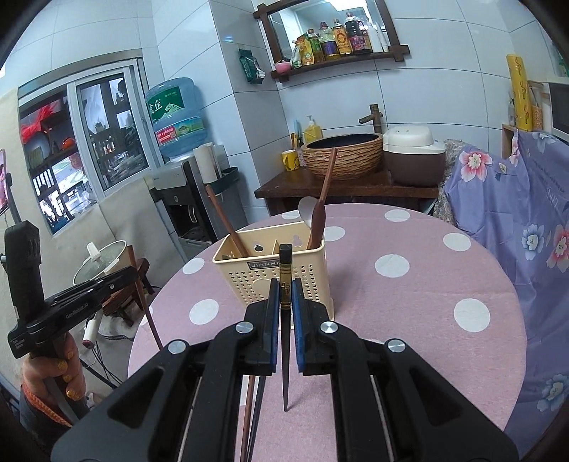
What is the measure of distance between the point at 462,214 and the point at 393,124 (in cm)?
64.8

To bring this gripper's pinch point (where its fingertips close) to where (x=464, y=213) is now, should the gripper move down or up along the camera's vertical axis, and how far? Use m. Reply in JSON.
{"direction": "up", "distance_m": 0.088}

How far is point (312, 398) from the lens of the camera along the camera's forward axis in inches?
8.55

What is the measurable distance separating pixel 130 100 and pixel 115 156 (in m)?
0.332

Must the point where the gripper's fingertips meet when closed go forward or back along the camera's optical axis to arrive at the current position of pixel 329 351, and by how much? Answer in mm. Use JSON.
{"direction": "back", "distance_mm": 59}

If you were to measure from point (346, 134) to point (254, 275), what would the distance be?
1.025 metres

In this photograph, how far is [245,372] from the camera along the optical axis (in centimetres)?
6.5

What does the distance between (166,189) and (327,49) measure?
3.558ft

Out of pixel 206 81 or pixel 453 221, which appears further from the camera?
pixel 206 81

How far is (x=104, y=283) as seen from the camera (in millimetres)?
155

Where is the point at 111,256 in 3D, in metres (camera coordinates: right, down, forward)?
(-0.688, 0.107, 0.658)

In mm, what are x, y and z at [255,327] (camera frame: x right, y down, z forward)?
(-12, 38, 79)

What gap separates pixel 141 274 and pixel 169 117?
69.7 cm

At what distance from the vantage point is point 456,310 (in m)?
0.251

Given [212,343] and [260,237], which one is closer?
[212,343]

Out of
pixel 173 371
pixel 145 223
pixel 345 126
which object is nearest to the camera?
pixel 173 371

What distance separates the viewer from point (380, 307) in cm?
31.5

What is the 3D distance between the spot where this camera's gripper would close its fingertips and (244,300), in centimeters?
19.7

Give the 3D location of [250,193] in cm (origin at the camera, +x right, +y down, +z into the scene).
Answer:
(-18.5, -18.8, 113.6)

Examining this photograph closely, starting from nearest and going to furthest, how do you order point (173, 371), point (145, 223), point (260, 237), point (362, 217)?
point (173, 371), point (260, 237), point (362, 217), point (145, 223)

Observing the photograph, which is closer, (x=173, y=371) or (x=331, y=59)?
(x=173, y=371)

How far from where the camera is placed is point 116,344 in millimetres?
521

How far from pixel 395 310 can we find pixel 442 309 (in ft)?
0.271

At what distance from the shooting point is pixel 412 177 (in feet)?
2.082

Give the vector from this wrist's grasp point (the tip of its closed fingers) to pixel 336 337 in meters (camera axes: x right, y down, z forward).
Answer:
(0.018, 0.004, -0.056)

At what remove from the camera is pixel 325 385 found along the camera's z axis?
0.753 ft

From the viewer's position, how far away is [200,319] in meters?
0.387
